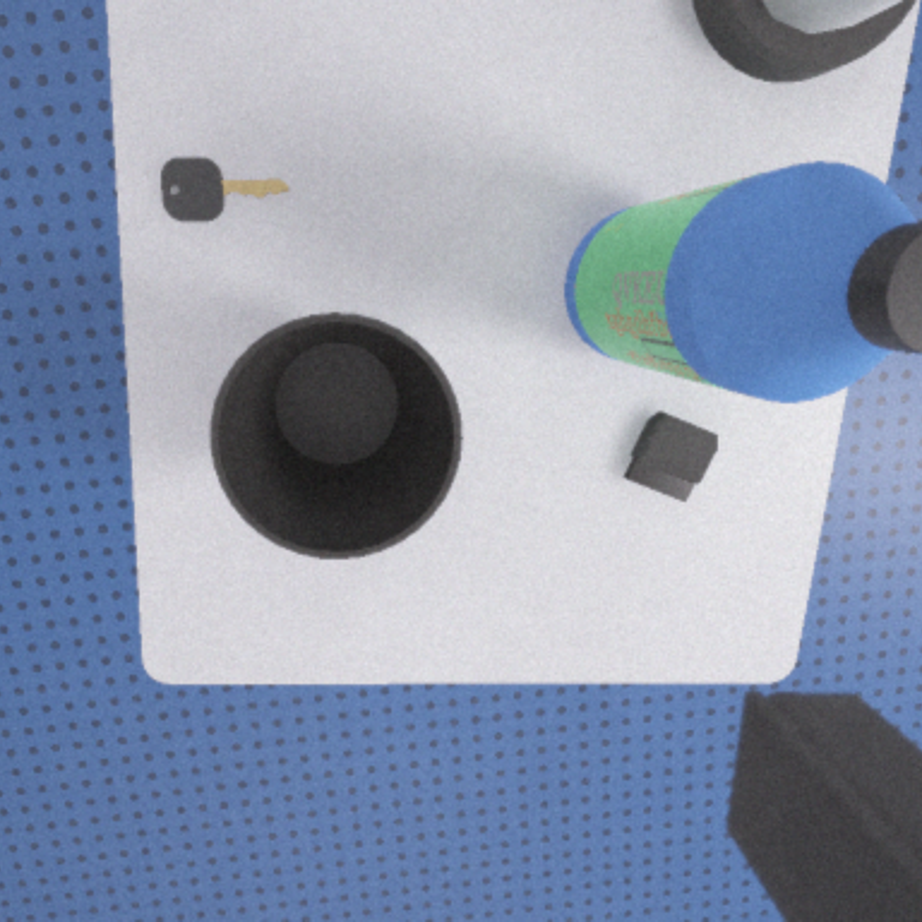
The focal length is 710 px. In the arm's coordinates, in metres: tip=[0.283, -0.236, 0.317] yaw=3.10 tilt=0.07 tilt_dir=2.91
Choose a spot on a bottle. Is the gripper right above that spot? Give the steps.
Bottle: pixel (779, 282)
Spot straight below the gripper: (324, 398)
Error right in the image: about 0.121 m
Error up in the image: about 0.052 m
Image right, in the arm's axes = (cos(yaw), sin(yaw)) = (cos(3.10), sin(3.10)) = (-0.999, 0.042)
Image up, in the arm's axes = (-sin(yaw), cos(yaw)) = (-0.042, -0.999)
Move = error right * image right + error up * image up = 0.121 * (-0.999, 0.042) + 0.052 * (-0.042, -0.999) = (-0.123, -0.047) m
New position = tip + move = (0.283, -0.236) + (-0.123, -0.047) = (0.160, -0.283) m
Distance to move = sqrt((-0.123)^2 + (-0.047)^2) = 0.132 m
Lined up (within 0.02 m)? 0.132 >= 0.02, so no
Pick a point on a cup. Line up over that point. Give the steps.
Cup: pixel (337, 435)
Spot straight below the gripper: (324, 398)
Error right in the image: about 0.007 m
Error up in the image: about -0.017 m
Image right, in the arm's axes = (cos(yaw), sin(yaw)) = (cos(3.10), sin(3.10)) = (-0.999, 0.042)
Image up, in the arm's axes = (-sin(yaw), cos(yaw)) = (-0.042, -0.999)
Move = error right * image right + error up * image up = 0.007 * (-0.999, 0.042) + (-0.017) * (-0.042, -0.999) = (-0.006, 0.017) m
New position = tip + move = (0.283, -0.236) + (-0.006, 0.017) = (0.277, -0.219) m
Distance to move = sqrt((-0.006)^2 + 0.017^2) = 0.018 m
Already lined up (within 0.02 m)? 0.018 < 0.02, so yes
